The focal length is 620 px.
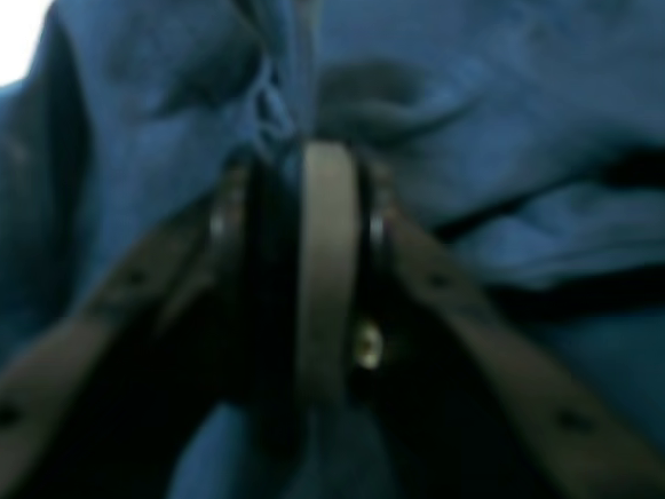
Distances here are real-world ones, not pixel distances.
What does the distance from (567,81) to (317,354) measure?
3.75 inches

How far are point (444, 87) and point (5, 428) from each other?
0.124 metres

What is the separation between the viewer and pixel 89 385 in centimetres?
6.8

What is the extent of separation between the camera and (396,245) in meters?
0.093

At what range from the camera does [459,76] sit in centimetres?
15.3

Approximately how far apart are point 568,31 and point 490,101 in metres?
0.027

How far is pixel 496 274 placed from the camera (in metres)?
0.148

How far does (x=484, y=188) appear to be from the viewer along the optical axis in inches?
5.87

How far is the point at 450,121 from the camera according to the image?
0.151 metres

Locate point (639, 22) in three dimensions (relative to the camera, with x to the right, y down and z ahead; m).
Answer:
(0.075, -0.056, 0.155)

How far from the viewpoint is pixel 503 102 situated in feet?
0.493

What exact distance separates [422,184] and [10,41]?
13.5cm

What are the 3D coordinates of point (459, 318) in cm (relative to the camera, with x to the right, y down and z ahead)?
(1.6, 0.9, 8.0)

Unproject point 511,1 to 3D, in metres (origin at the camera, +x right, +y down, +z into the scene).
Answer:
(0.045, -0.063, 0.157)

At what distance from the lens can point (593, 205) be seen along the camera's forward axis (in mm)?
151

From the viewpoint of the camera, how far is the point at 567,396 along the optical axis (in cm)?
7.0
